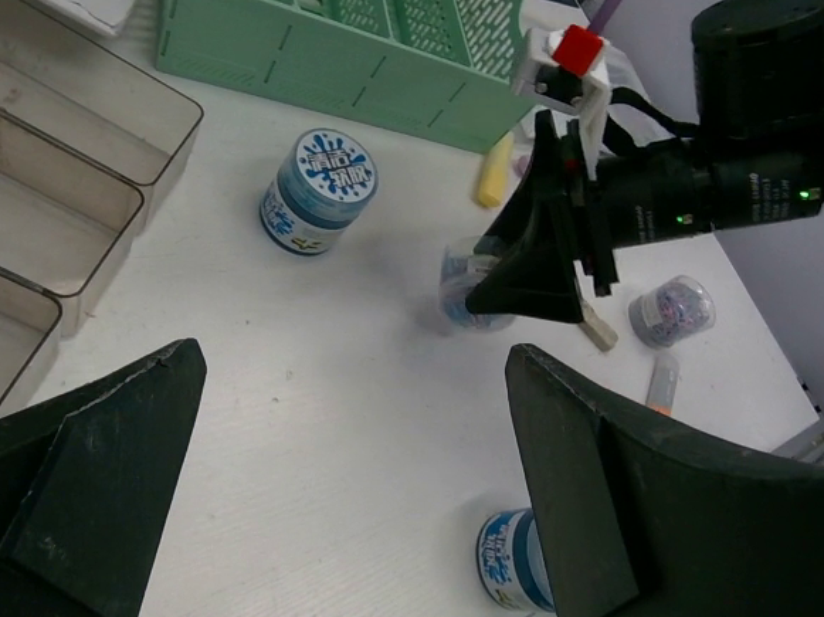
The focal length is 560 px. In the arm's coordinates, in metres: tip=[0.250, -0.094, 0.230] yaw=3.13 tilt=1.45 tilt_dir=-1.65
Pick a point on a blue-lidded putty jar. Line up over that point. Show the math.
Blue-lidded putty jar: at (328, 179)
Where the gripper would land: (187, 495)
Offset right in the image ≈ 0.043 m
Offset up in the image ≈ 0.193 m
Image right, in the arm's axes = (cos(yaw), sin(yaw)) = (cos(3.13), sin(3.13)) = (-1.000, 0.012)
Image up, in the arm's axes = (-sin(yaw), cos(yaw)) = (-0.012, -1.000)
Move = offset right × image right + offset up × image up = 0.043 × (-1.000, 0.012) + 0.193 × (-0.012, -1.000) = (-0.045, -0.192) m
Goal = tip + move = (0.250, -0.094) + (-0.045, -0.192) = (0.205, -0.286) m
Distance to move = √((-0.045)² + (-0.192)²) = 0.197 m
Lined up to begin with (within 0.02 m)? 0.197 ≥ 0.02, so no
